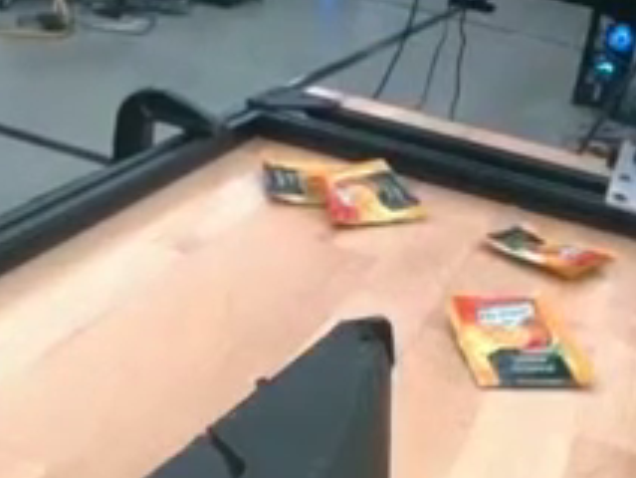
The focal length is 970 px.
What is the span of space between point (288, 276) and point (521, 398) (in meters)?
0.16

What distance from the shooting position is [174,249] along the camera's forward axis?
57.6cm

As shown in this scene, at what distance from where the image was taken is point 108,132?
3148 millimetres

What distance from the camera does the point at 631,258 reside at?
0.66 metres

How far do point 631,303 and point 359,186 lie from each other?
0.20 m

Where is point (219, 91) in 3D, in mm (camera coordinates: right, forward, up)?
(-366, 3754, 572)

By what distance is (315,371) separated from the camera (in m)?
0.09

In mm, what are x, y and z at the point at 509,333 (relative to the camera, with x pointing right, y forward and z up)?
(106, 526, -51)

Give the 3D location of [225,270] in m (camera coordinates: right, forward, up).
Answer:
(-0.050, 0.560, -0.017)

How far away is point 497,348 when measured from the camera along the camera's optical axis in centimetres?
51.2

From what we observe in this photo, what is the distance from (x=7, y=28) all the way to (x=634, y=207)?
380.6 cm

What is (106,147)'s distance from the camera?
3.01m

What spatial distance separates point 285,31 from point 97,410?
446.4 cm

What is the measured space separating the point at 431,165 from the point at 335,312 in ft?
0.79

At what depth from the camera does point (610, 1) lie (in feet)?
3.81

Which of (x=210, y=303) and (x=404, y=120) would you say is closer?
(x=210, y=303)

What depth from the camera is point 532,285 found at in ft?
1.96

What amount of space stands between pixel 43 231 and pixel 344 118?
0.32 m

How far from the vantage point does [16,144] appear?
9.771 feet
